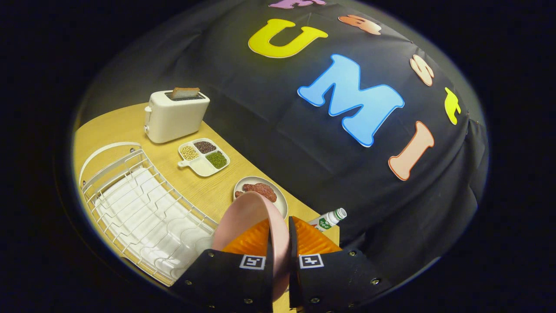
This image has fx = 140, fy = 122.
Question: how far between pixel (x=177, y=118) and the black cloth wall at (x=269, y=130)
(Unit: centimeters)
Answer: ~36.6 cm.

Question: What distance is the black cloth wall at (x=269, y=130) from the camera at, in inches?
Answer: ~22.6 in.

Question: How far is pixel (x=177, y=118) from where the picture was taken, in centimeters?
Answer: ~35.7 cm.

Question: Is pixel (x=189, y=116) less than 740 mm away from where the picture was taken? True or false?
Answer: True.

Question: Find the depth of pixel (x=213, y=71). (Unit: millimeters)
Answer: ~499 mm.

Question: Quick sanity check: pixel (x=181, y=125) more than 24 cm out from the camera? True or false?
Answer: True.

